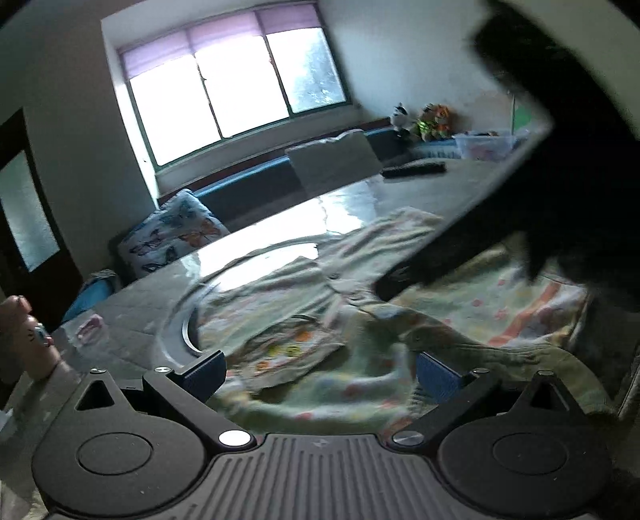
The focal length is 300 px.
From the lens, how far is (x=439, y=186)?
0.525 m

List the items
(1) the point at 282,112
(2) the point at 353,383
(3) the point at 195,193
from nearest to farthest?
(2) the point at 353,383, (3) the point at 195,193, (1) the point at 282,112

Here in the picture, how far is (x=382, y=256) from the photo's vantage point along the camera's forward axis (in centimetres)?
33.5

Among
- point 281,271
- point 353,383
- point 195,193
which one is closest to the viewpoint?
point 353,383

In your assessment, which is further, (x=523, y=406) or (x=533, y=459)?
(x=523, y=406)

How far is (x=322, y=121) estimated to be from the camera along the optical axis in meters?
2.570

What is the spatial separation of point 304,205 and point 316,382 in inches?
21.09

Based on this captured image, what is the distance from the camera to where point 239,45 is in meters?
2.082

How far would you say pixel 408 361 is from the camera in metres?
0.183

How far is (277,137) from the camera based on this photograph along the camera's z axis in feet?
8.093

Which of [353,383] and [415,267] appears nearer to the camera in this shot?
[415,267]

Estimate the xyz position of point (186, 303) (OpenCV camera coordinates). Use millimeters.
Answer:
(-200, 32, 401)

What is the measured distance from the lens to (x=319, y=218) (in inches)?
21.60

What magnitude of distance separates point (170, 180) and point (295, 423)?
8.562 feet

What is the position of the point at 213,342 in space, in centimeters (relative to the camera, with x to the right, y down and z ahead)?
(-11.3, 6.2, 28.7)

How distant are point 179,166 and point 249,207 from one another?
973mm

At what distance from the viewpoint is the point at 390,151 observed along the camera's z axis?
2062mm

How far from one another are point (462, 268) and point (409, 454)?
23.2 cm

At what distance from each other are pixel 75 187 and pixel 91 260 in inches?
21.33

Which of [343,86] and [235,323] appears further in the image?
[343,86]

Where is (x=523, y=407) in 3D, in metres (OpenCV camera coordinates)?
(0.055, 0.034, 0.063)

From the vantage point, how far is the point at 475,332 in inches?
7.48

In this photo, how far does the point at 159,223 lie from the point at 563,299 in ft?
5.981
